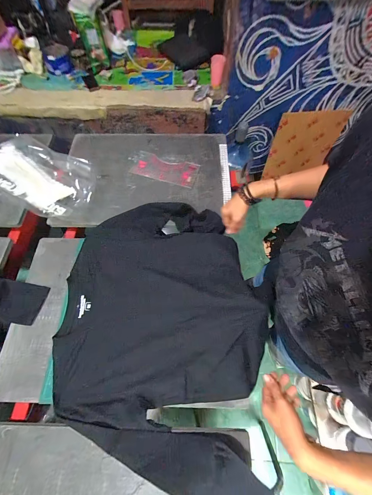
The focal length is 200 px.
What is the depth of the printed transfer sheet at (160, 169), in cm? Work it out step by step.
Edge pixels: (129, 159), (196, 175)
Actual size: about 27.2 cm
Size in the image = sqrt((196 - 129)^2 + (175 - 159)^2) = 69 px
Distance = focal length * actual size / size in the image = 200 * 27.2 / 69 = 78.8 cm
